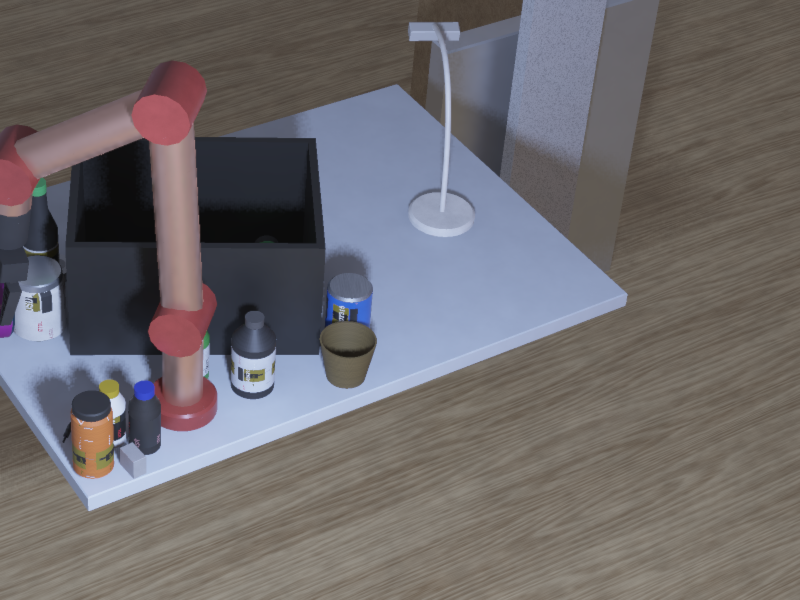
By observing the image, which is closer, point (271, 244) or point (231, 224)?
point (271, 244)

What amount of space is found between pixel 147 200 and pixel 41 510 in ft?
3.210

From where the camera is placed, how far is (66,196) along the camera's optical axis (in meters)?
3.404

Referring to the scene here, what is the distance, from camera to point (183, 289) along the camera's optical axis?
281.0 cm

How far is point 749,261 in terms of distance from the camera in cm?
479.0

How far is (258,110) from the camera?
16.877 feet

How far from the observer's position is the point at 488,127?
416.0 cm

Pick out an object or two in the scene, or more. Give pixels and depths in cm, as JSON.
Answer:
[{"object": "bottle", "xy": [145, 418], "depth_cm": 287.0}, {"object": "jar", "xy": [41, 301], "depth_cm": 304.2}]

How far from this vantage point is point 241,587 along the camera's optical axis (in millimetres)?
3836

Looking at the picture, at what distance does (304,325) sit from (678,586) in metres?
1.237

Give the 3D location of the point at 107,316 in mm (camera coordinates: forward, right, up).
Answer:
(3036, -463, -26)

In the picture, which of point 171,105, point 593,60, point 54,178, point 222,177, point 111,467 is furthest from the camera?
point 54,178

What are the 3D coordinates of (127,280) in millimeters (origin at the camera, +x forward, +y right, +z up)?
(2993, -425, 30)

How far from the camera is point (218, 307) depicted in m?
3.044

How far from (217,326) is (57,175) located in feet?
6.259

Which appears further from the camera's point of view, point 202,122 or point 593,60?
point 202,122

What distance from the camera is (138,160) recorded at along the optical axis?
319.8 centimetres

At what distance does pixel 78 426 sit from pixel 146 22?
9.273 feet
